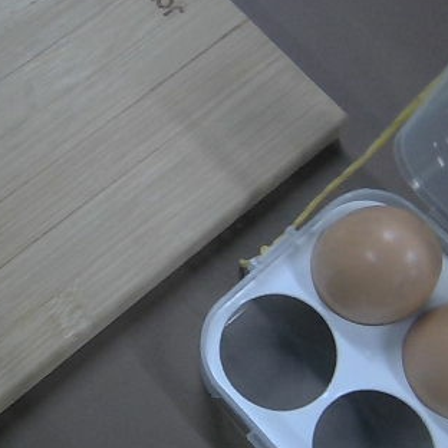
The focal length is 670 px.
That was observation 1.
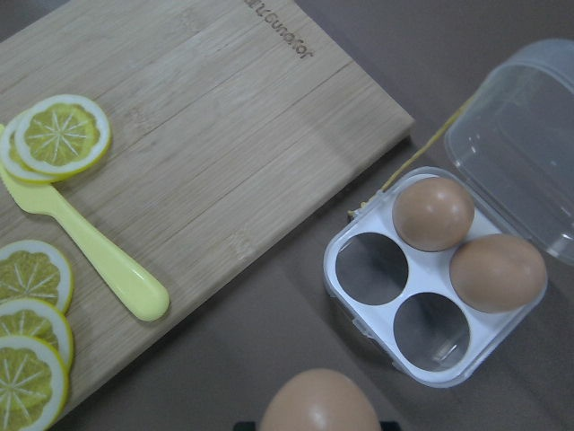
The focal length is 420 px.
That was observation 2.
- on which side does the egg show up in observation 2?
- Right.
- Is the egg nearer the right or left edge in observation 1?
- Right.
